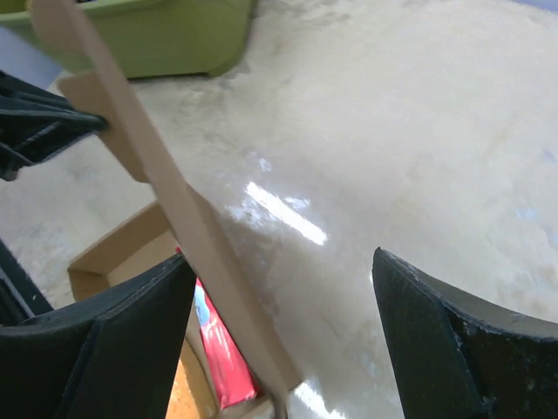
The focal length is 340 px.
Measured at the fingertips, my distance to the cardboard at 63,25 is 22.4 cm.
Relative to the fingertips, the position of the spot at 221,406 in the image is lower.
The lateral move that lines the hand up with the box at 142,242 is 19.3 cm to the left.
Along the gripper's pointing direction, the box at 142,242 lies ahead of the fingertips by 18.5 cm.
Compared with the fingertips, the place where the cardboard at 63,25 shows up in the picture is higher.
